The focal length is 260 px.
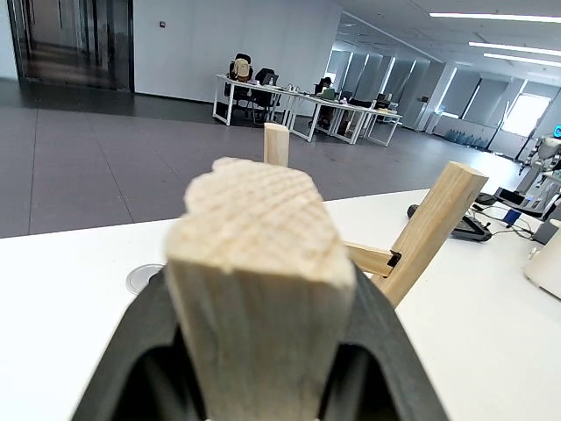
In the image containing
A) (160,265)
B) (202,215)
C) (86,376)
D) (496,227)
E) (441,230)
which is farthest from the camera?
(496,227)

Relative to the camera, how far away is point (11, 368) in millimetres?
224

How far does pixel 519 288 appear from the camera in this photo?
0.57 metres

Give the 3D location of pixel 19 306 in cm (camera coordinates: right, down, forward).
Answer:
(-26.6, 9.0, 27.3)

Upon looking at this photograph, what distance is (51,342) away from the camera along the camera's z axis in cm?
25.3

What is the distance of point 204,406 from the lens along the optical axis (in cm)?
6.5

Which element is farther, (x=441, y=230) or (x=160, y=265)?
(x=160, y=265)

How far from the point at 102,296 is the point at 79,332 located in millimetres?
50

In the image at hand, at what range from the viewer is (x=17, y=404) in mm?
205

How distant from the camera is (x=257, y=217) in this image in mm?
62

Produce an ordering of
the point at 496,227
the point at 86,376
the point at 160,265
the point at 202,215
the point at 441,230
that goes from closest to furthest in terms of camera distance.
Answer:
1. the point at 202,215
2. the point at 441,230
3. the point at 86,376
4. the point at 160,265
5. the point at 496,227

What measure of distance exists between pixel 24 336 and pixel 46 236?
6.41 inches

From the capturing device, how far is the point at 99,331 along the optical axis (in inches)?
10.82

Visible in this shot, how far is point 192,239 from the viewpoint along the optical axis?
5.5cm

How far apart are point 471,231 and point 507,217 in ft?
1.45

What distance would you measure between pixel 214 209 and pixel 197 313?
23mm

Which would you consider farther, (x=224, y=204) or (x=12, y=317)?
(x=12, y=317)

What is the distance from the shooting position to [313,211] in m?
0.07

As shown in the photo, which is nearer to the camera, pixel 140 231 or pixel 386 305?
pixel 386 305

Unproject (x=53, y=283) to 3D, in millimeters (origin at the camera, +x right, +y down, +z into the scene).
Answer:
(-258, 74, 308)

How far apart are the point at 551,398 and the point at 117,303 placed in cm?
55.9

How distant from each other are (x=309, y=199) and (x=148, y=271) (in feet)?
1.14

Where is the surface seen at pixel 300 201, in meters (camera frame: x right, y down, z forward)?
(0.006, -0.005, 0.071)
